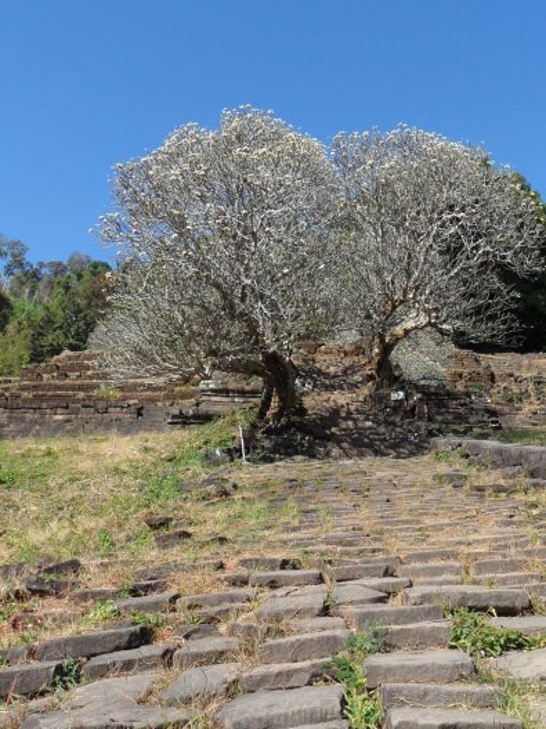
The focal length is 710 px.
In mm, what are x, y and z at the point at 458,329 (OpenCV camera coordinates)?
(4711, -878, 17715)

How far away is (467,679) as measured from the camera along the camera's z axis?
9.04ft

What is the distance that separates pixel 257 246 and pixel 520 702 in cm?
1121

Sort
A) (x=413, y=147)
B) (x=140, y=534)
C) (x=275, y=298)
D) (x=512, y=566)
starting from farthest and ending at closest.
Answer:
(x=413, y=147), (x=275, y=298), (x=140, y=534), (x=512, y=566)

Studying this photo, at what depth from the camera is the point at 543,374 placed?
2184cm

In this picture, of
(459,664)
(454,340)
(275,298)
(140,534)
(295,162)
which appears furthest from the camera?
(454,340)

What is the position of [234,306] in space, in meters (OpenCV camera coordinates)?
(-0.70, -1.07, 13.14)

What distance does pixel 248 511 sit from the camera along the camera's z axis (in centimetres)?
783

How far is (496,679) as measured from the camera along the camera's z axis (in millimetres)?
2815

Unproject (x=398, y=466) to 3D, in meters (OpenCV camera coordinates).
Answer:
(2.02, 1.64, 11.15)

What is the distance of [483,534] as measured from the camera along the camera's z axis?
18.7 feet

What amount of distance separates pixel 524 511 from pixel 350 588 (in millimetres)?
2827

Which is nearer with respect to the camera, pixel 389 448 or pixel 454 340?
pixel 389 448

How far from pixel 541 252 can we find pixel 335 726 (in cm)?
3013

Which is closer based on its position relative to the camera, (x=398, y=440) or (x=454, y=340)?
(x=398, y=440)

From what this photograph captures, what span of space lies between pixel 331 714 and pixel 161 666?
1280 mm

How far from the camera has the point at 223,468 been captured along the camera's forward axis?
11.7 metres

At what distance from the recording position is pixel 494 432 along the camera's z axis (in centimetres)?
1577

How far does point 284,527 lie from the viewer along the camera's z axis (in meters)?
6.82

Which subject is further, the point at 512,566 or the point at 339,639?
the point at 512,566

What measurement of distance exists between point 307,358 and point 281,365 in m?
5.66

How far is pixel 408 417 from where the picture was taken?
1648cm

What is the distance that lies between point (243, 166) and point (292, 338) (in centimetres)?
375
